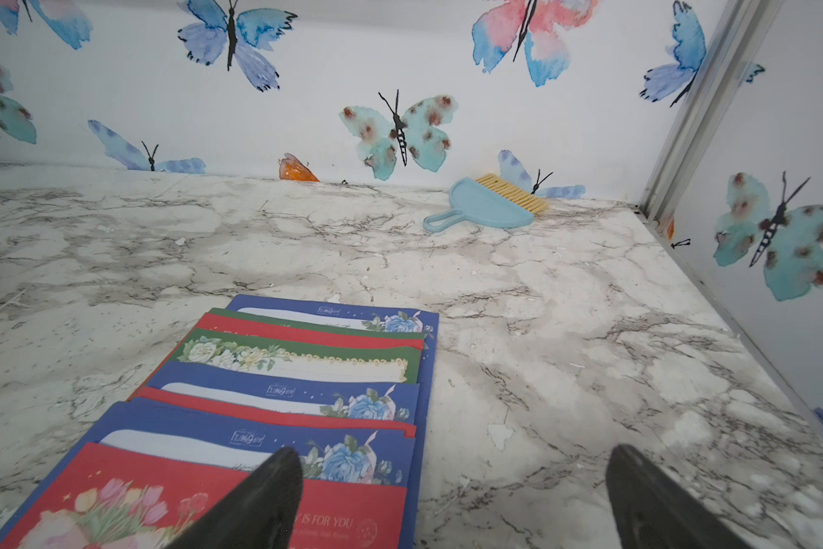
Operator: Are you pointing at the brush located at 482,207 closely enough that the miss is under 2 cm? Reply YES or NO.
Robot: NO.
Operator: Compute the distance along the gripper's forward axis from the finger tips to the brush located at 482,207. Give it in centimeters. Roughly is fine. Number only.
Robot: 33
